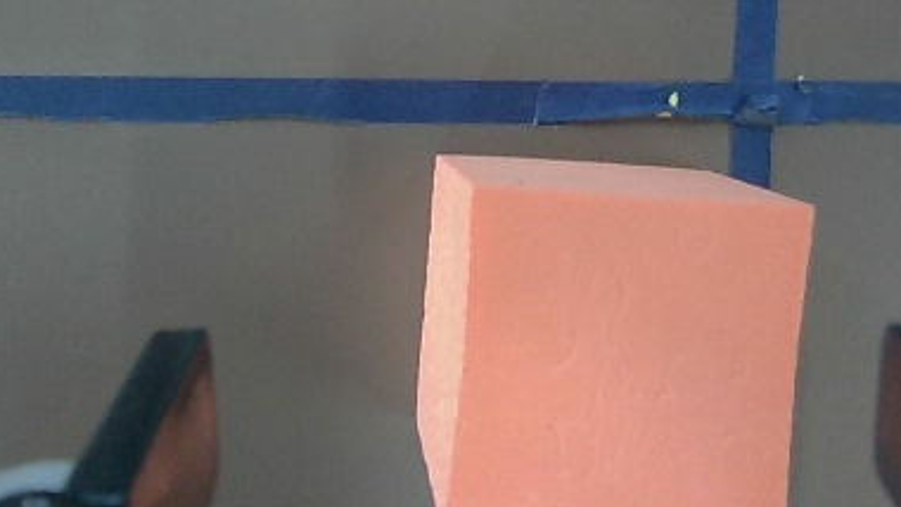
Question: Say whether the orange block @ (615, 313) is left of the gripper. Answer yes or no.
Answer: no

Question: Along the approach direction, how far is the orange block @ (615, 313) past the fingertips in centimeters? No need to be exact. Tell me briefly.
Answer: 3 centimetres ahead.

